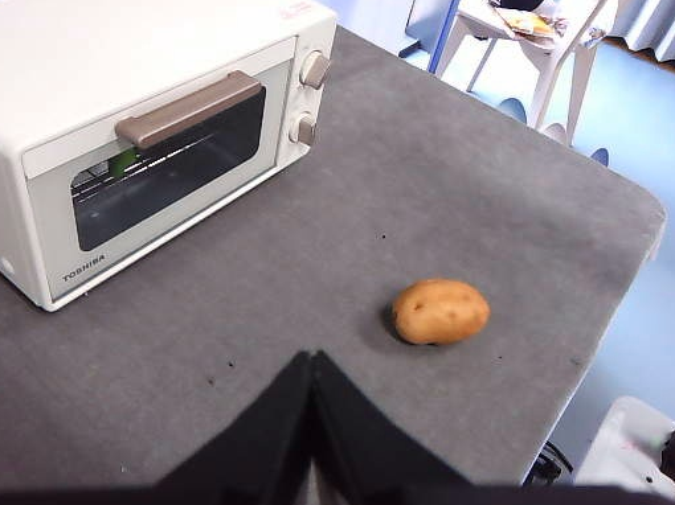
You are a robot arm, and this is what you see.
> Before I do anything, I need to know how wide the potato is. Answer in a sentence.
I'd estimate 60 millimeters.
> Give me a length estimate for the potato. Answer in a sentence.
I'd say 92 millimeters.
